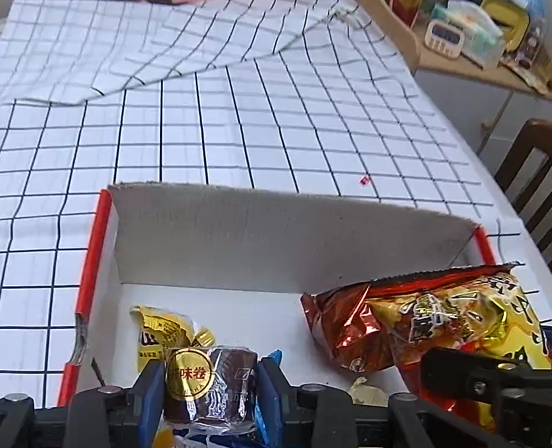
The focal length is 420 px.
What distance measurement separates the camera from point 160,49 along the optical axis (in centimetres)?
60.6

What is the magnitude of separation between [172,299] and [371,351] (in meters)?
0.162

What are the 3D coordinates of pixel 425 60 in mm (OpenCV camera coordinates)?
(292, -314, 738)

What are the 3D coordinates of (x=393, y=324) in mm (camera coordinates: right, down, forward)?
(55, 44, 187)

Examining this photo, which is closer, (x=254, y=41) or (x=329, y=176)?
(x=329, y=176)

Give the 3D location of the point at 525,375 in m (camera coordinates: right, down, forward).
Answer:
(0.090, 0.049, 0.124)

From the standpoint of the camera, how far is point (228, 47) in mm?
646

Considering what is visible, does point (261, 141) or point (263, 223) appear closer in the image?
point (263, 223)

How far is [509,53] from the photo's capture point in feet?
3.066

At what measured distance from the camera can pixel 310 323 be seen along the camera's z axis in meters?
0.334

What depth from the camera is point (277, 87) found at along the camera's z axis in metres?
0.593

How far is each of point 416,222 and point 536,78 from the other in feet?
2.926

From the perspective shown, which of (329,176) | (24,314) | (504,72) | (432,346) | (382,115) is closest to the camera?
(432,346)

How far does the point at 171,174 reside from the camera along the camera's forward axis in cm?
43.2

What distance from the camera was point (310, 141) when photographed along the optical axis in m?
0.518

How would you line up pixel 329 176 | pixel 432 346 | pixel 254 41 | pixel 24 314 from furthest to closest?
pixel 254 41
pixel 329 176
pixel 24 314
pixel 432 346

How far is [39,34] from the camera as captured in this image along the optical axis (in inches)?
22.36

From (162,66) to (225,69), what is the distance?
9.4cm

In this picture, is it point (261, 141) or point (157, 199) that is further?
point (261, 141)

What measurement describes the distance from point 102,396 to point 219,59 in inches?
23.73

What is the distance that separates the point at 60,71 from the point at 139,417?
576mm

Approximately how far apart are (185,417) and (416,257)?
0.257 m

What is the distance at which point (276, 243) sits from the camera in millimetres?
314
